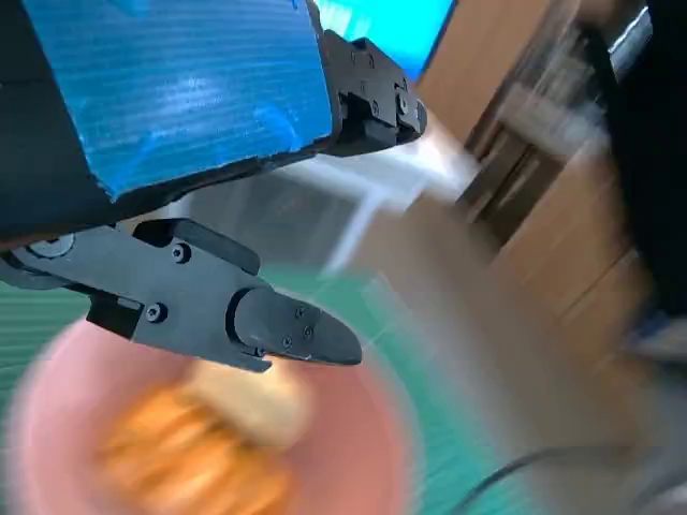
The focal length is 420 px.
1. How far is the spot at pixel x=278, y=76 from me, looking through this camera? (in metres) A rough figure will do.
0.07 metres
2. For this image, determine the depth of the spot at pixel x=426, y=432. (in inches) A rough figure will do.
15 inches
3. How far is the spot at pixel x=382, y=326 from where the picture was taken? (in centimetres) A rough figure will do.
50 centimetres
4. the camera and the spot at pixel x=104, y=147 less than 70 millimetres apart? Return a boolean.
True
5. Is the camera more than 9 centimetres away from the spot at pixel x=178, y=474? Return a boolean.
True
